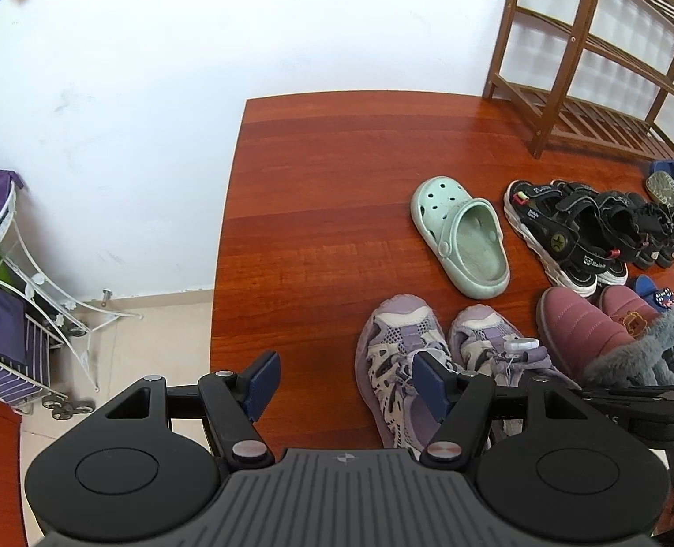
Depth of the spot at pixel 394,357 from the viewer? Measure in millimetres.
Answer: about 263 millimetres
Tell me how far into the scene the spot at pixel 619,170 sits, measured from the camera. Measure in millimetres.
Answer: about 519 millimetres
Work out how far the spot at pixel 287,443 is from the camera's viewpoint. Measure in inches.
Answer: about 10.3 inches
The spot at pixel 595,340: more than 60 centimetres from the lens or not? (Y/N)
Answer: N
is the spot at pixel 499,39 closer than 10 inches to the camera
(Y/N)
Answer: N
